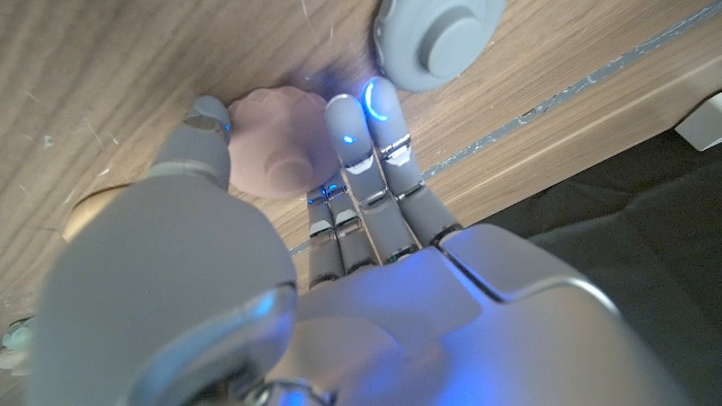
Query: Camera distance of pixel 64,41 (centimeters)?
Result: I'd estimate 7.9 cm.
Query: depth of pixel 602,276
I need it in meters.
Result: Its depth is about 0.364 m.
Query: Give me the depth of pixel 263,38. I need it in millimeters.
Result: Maybe 96 mm.
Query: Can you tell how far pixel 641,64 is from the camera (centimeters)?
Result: 19.1 cm or so.
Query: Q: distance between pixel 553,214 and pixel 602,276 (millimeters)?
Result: It comes to 102 mm.
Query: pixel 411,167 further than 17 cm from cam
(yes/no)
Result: no
